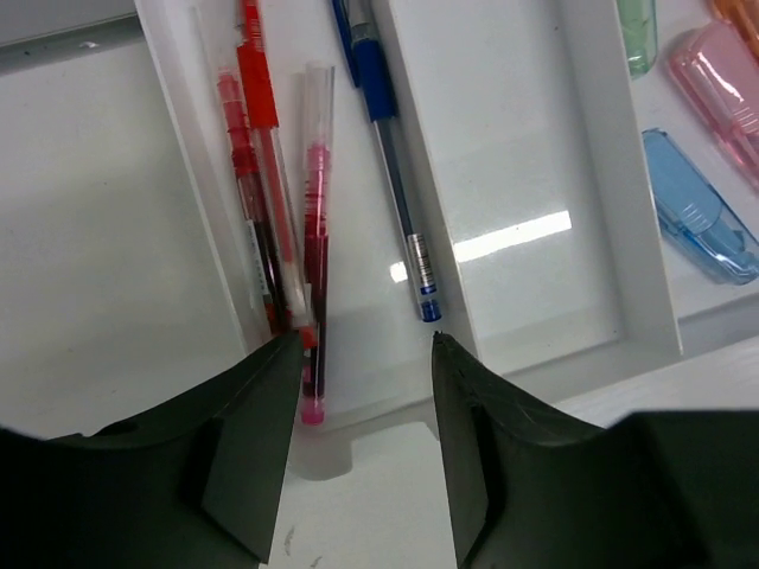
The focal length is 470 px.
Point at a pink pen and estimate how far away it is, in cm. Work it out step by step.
Pixel: (320, 76)
Endpoints: (311, 423), (319, 64)
Span in pixels = √((319 − 311)² + (423 − 64)²) = 359 px
True span ≈ 14.5 cm
Depth = focal length × true span / span in pixels = 470 × 14.5 / 359 = 19.0 cm
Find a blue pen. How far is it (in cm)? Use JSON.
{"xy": [364, 56], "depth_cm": 17.9}
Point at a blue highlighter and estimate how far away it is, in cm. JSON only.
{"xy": [696, 219], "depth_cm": 19.8}
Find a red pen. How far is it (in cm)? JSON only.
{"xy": [252, 56], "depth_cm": 17.4}
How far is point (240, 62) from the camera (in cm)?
17.4
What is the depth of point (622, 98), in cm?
18.2
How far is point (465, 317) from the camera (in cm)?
18.4
